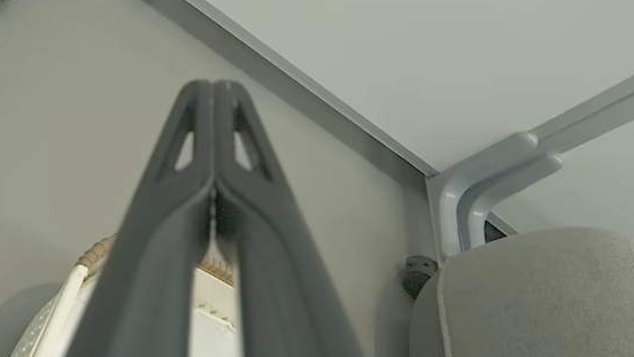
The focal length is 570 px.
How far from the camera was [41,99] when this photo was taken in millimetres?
590

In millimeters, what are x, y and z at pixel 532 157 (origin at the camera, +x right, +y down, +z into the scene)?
(334, -39, 981)

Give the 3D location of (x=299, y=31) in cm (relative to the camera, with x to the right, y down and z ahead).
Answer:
(-2.1, -20.9, 79.8)

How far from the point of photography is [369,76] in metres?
0.859

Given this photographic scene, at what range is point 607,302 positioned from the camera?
0.651m

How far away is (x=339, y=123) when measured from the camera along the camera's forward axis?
1014 millimetres

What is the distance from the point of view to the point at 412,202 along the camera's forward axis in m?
1.069

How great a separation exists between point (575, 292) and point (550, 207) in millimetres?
443

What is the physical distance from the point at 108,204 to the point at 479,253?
46.6 cm

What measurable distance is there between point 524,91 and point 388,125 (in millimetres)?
198

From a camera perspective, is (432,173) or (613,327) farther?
(432,173)

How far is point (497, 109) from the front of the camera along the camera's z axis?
0.902 meters

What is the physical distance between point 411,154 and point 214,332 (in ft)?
1.814

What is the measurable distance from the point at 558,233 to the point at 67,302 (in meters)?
0.580

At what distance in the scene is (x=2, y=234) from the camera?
50.4cm

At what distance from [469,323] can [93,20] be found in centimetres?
59.0

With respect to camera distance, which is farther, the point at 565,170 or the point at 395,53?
the point at 565,170

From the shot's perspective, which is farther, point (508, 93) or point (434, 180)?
point (434, 180)

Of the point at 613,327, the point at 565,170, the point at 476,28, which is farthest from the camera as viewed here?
the point at 565,170

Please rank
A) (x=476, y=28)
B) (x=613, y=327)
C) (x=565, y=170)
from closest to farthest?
(x=613, y=327) < (x=476, y=28) < (x=565, y=170)

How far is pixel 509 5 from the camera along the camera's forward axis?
755 millimetres

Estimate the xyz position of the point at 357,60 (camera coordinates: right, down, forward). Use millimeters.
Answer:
(61, -173, 837)

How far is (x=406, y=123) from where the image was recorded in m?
0.933
